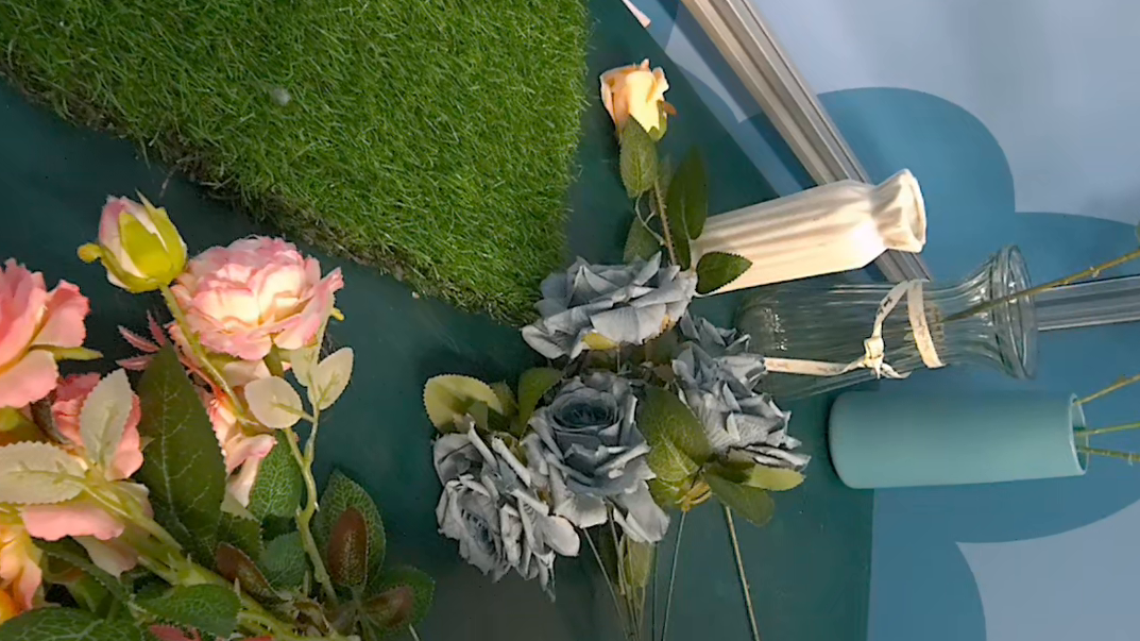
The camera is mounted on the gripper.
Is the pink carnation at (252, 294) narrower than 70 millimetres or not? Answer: yes
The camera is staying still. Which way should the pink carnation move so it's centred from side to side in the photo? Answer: right
